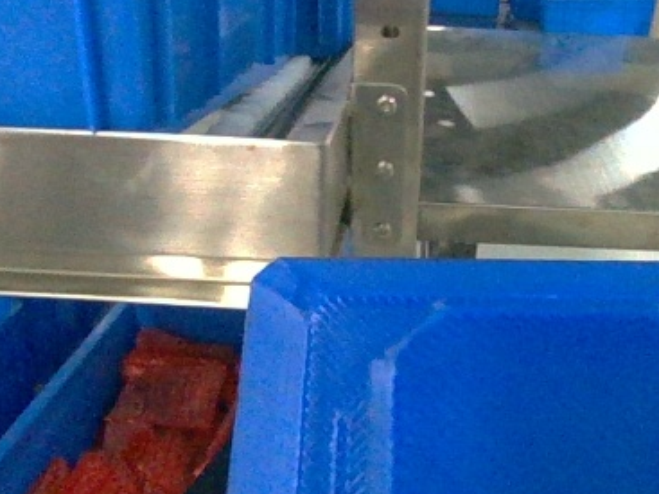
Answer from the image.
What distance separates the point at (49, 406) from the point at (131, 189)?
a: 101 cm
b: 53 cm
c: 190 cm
b
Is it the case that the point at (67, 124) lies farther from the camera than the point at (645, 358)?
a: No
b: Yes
b
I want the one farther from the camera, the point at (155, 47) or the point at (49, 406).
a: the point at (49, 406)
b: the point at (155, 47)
a
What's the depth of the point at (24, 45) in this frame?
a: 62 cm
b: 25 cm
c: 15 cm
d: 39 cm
d
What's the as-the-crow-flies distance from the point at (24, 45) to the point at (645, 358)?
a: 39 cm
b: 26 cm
a
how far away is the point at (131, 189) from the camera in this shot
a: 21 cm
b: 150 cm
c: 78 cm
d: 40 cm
d
